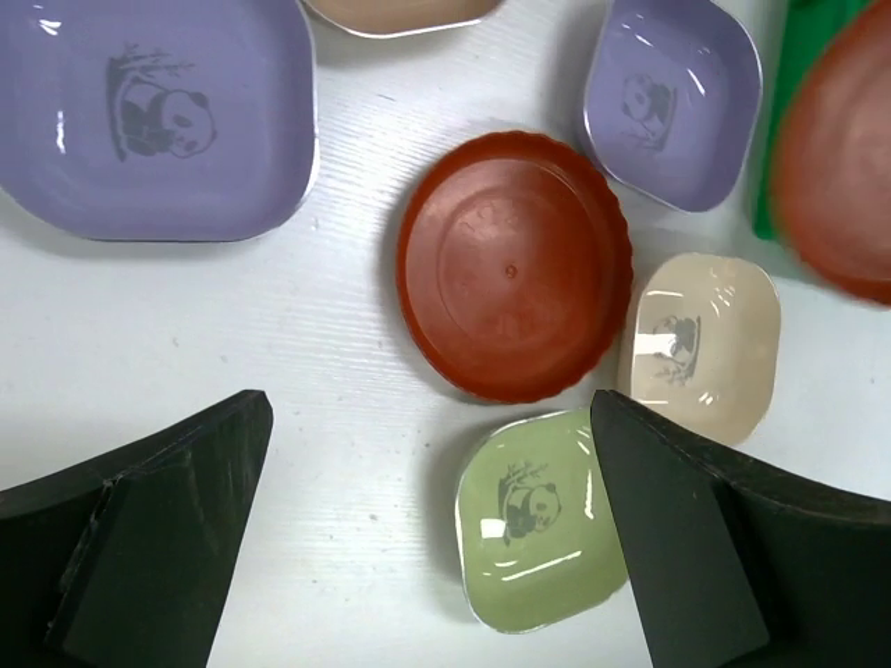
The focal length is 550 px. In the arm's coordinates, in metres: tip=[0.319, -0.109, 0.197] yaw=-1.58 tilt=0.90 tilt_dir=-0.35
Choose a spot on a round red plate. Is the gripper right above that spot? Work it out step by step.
Round red plate: at (515, 258)
Spot straight below the gripper: (319, 354)
Offset right in the image ~ 0.129 m
Offset up in the image ~ 0.059 m
Image right, in the arm's axes = (cos(yaw), sin(yaw)) = (cos(-1.58), sin(-1.58)) = (-0.009, -1.000)
Image up, in the arm's axes = (-sin(yaw), cos(yaw)) = (1.000, -0.009)
Move = offset right * image right + offset up * image up = 0.129 * (-0.009, -1.000) + 0.059 * (1.000, -0.009) = (0.058, -0.130) m
Goal = tip + move = (0.319, -0.109) + (0.058, -0.130) = (0.377, -0.239) m
Distance to move = sqrt(0.058**2 + (-0.130)**2) = 0.142 m
Lined up (within 0.02 m)? 0.142 >= 0.02, so no
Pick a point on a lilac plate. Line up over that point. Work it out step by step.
Lilac plate: at (673, 93)
Spot straight below the gripper: (319, 354)
Offset right in the image ~ 0.260 m
Offset up in the image ~ 0.184 m
Image right, in the arm's axes = (cos(yaw), sin(yaw)) = (cos(-1.58), sin(-1.58)) = (-0.009, -1.000)
Image up, in the arm's axes = (-sin(yaw), cos(yaw)) = (1.000, -0.009)
Move = offset right * image right + offset up * image up = 0.260 * (-0.009, -1.000) + 0.184 * (1.000, -0.009) = (0.182, -0.262) m
Goal = tip + move = (0.319, -0.109) + (0.182, -0.262) = (0.501, -0.371) m
Distance to move = sqrt(0.182**2 + (-0.262)**2) = 0.319 m
Already lined up (within 0.02 m)? 0.319 >= 0.02, so no
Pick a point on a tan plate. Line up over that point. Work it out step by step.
Tan plate: at (400, 24)
Spot straight below the gripper: (319, 354)
Offset right in the image ~ 0.047 m
Offset up in the image ~ 0.190 m
Image right, in the arm's axes = (cos(yaw), sin(yaw)) = (cos(-1.58), sin(-1.58)) = (-0.009, -1.000)
Image up, in the arm's axes = (-sin(yaw), cos(yaw)) = (1.000, -0.009)
Move = offset right * image right + offset up * image up = 0.047 * (-0.009, -1.000) + 0.190 * (1.000, -0.009) = (0.190, -0.049) m
Goal = tip + move = (0.319, -0.109) + (0.190, -0.049) = (0.509, -0.158) m
Distance to move = sqrt(0.190**2 + (-0.049)**2) = 0.196 m
Already lined up (within 0.02 m)? 0.196 >= 0.02, so no
